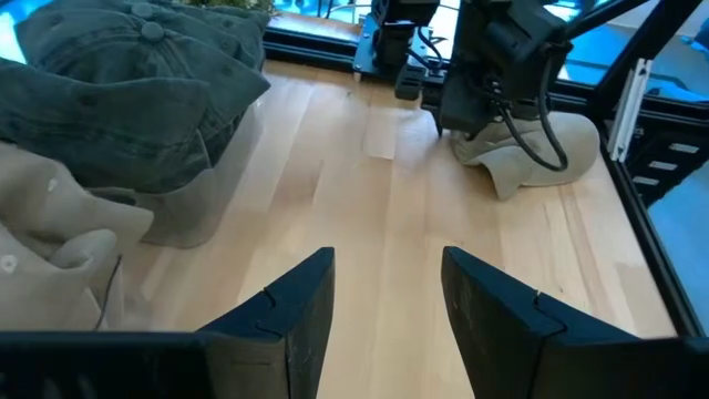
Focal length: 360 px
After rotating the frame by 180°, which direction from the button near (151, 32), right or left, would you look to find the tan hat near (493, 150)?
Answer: left
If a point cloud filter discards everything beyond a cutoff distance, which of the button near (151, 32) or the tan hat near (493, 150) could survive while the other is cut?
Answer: the button
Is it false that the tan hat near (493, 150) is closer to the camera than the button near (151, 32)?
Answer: yes
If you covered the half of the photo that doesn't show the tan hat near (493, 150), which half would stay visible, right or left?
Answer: right
